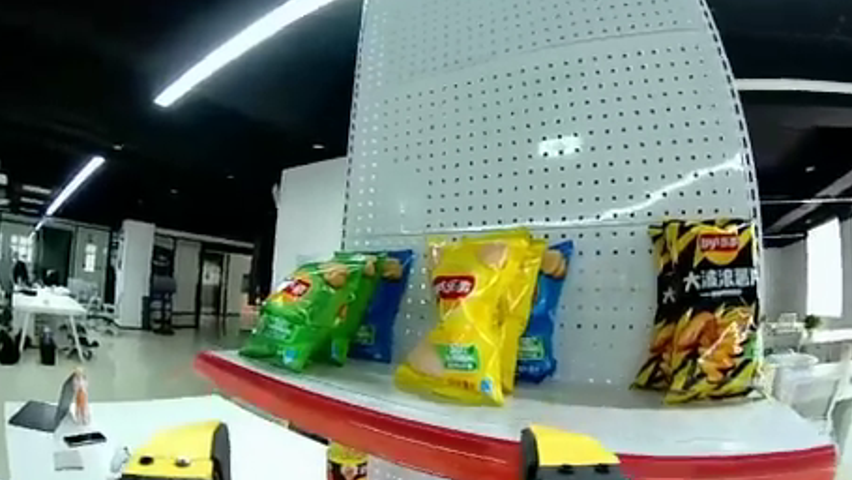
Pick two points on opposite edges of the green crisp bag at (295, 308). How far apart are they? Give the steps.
Physical size: about 9.2 cm
Endpoints: (271, 296), (333, 326)
Apparent size = sqrt((333 - 271)^2 + (326 - 296)^2) = 69 px
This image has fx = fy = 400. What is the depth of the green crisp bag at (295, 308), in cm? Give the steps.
Depth = focal length * physical size / apparent size = 400 * 9.2 / 69 = 53.3 cm
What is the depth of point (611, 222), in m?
0.47
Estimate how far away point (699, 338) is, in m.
0.29
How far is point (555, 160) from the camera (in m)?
0.53
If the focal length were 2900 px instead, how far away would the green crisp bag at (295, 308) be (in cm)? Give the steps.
Depth = focal length * physical size / apparent size = 2900 * 9.2 / 69 = 386.7 cm
